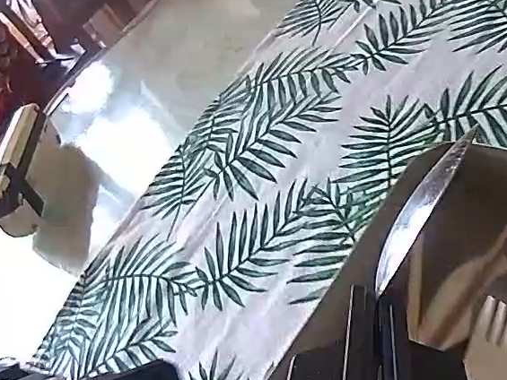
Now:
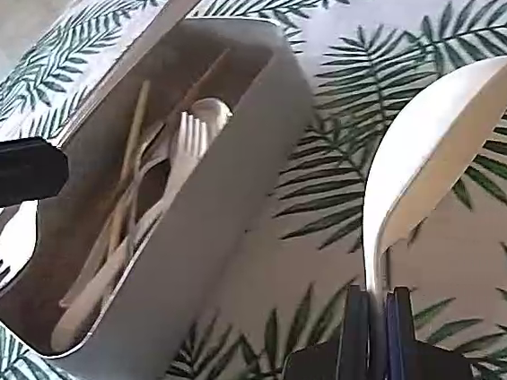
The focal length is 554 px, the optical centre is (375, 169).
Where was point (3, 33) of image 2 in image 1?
[172, 65]
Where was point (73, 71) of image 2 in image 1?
[280, 150]
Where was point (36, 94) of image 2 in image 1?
[231, 174]
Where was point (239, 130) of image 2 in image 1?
out of view
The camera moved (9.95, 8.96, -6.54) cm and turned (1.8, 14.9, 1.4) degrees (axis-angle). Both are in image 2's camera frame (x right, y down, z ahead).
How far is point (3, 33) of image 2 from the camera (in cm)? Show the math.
Same point in image 1: (172, 65)
Lens distortion: too large to triangulate
Estimated depth ≈ 57.8 cm
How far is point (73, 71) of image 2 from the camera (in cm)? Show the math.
Same point in image 1: (280, 150)
Lens distortion: too large to triangulate
Estimated depth ≈ 43.8 cm
